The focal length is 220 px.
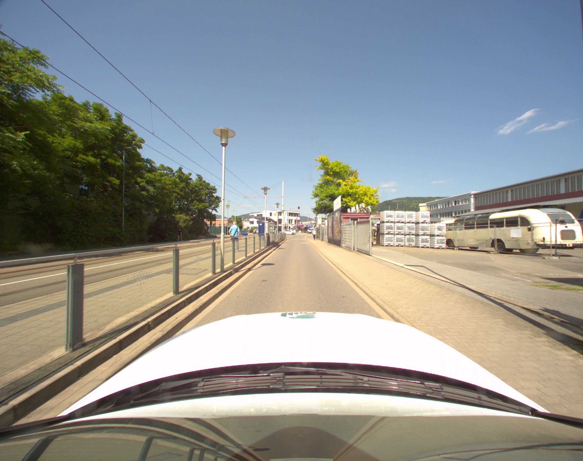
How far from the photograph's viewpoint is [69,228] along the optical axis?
52.1 ft

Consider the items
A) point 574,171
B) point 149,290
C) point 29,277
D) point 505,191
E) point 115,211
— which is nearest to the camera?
point 149,290

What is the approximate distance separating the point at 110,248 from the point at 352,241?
65.7 ft

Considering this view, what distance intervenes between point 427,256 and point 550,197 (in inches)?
1142

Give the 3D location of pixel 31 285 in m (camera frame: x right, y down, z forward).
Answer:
(-6.85, 1.44, 5.67)

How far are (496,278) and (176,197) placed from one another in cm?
3399

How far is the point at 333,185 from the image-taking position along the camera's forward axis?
1385 inches

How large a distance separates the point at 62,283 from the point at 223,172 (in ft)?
17.6

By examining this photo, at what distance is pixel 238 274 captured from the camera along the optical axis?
7325 millimetres

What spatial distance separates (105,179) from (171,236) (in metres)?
13.6

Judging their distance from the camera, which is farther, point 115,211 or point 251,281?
point 115,211

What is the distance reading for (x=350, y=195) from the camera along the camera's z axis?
3284 centimetres

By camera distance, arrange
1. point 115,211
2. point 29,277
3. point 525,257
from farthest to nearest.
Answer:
1. point 115,211
2. point 525,257
3. point 29,277

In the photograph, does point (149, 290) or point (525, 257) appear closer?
point (149, 290)

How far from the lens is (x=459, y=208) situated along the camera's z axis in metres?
65.8

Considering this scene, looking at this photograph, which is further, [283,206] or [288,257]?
[283,206]

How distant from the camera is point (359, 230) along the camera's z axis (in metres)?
14.5

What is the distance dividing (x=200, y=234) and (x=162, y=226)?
32.8ft

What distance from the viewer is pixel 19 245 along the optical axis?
14.9 m

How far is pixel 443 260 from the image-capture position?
36.0 feet

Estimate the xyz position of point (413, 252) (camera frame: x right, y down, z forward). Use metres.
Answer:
(7.69, 1.50, 14.19)

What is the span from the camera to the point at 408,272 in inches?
284

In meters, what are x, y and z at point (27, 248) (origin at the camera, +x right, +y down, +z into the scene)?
(-17.01, 1.19, 13.83)
